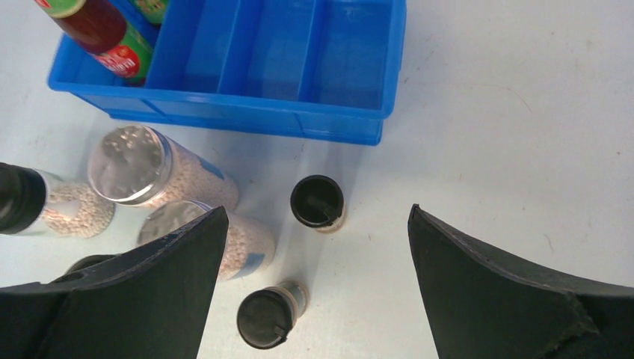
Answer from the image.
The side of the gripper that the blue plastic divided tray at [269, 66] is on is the left.
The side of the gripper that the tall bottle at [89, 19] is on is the left.
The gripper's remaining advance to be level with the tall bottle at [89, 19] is 216 mm.
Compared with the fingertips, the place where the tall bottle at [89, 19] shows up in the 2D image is higher.
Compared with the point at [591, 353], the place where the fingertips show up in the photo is higher.
